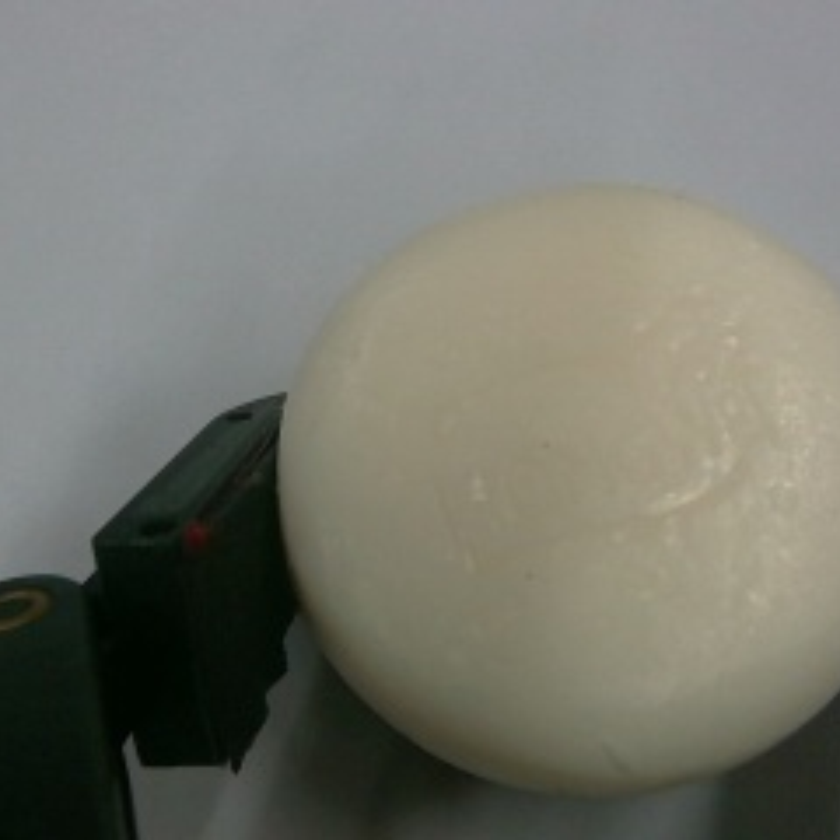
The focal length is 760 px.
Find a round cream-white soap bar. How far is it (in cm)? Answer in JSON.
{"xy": [600, 463], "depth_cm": 6.8}
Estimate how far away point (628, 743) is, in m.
0.062
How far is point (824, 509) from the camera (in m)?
0.067
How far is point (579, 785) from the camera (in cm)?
6.3
